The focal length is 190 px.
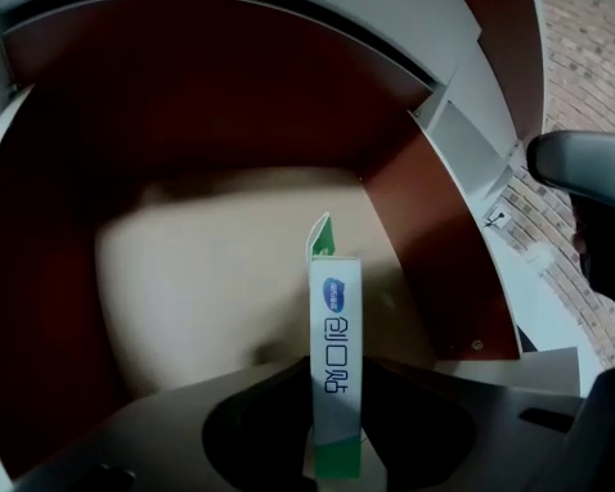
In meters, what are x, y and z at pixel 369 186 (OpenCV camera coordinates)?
(0.077, -0.076, 0.233)

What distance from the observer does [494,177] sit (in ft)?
1.35

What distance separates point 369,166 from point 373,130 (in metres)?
0.05

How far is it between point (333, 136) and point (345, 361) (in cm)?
19.8

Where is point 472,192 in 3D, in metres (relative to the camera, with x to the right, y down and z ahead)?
(0.502, -0.177, 0.467)

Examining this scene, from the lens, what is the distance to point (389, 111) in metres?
0.16

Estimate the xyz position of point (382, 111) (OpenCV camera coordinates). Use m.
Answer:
(0.070, -0.135, 0.163)

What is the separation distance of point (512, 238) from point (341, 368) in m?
1.20

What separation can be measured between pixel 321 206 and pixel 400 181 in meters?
0.09

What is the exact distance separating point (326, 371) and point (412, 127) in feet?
0.73

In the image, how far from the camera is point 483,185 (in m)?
0.44

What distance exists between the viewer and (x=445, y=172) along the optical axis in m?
0.15

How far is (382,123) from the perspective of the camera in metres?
0.18

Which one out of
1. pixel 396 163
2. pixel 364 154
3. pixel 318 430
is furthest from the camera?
pixel 364 154

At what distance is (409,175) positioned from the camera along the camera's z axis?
18.1 centimetres

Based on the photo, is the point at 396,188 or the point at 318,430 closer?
the point at 318,430

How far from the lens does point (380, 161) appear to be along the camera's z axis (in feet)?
0.70

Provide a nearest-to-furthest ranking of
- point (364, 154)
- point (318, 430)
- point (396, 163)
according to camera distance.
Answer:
point (318, 430), point (396, 163), point (364, 154)

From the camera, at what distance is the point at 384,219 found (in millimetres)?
220

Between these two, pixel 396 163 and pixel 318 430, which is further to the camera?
pixel 396 163

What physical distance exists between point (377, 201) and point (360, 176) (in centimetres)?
4.3

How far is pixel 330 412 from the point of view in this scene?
69 mm
